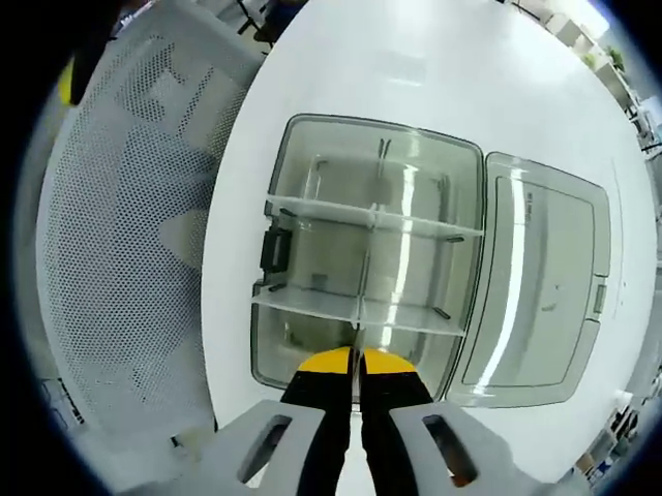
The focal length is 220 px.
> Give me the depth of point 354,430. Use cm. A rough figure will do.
15 centimetres, roughly.
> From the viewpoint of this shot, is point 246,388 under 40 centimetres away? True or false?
True.
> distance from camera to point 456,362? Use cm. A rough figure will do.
Maybe 10 centimetres.
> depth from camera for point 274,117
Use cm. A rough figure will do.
It's roughly 16 centimetres from the lens.
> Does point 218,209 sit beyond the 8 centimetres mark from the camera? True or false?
True.
